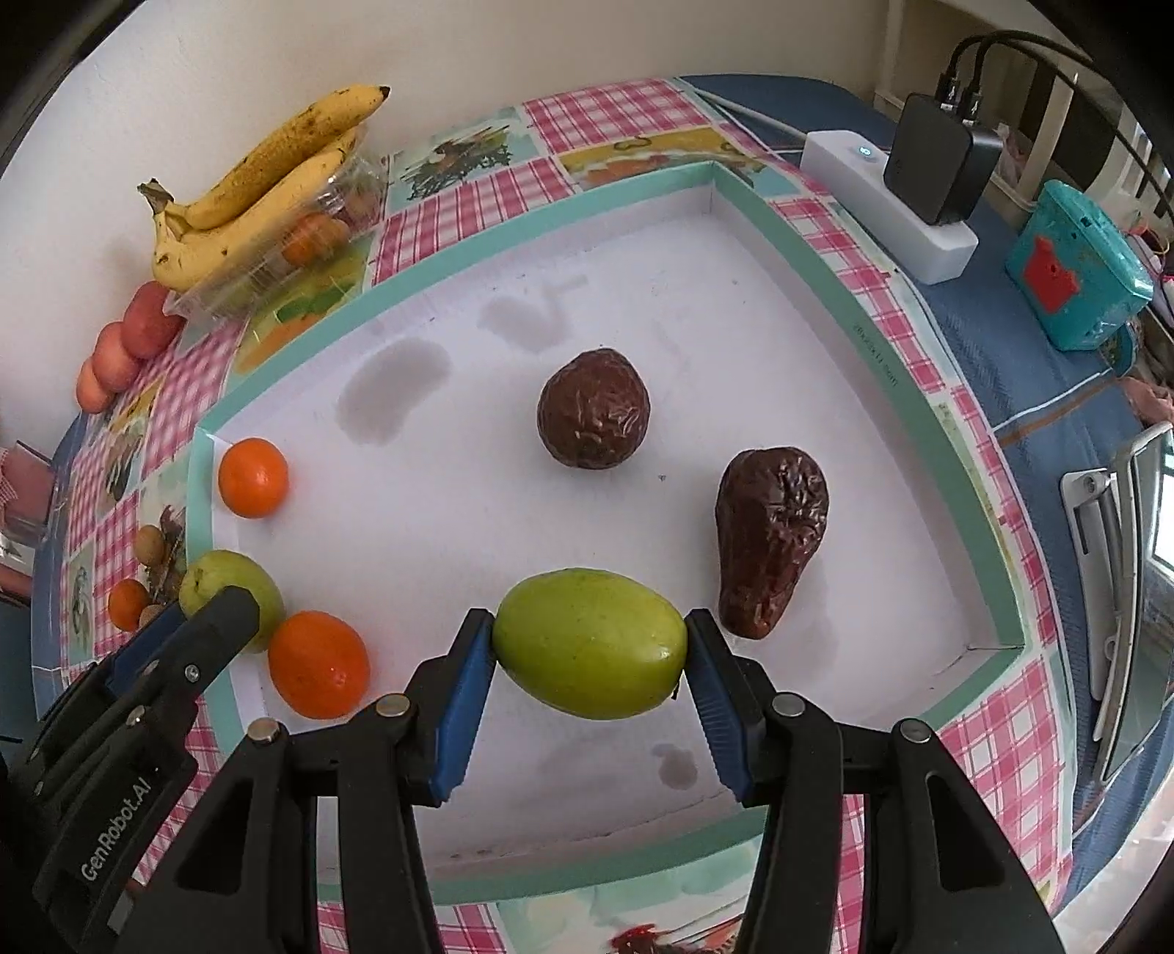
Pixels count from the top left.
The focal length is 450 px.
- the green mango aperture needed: 4.9 cm
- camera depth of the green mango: 10.0 cm
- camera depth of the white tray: 17.1 cm
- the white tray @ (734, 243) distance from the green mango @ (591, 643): 17.9 cm
